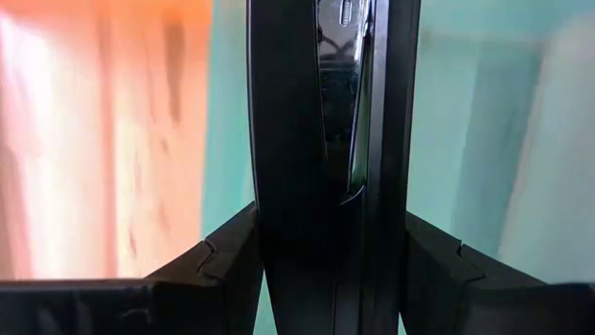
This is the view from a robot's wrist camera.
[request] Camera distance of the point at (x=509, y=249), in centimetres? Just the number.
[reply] 20.3
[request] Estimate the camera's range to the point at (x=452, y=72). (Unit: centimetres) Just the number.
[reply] 18.6
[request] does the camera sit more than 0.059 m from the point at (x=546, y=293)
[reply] no
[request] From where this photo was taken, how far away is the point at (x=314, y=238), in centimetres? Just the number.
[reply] 8.5
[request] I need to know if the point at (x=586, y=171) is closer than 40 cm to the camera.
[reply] yes
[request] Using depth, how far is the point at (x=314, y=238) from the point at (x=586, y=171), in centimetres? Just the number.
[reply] 20.8
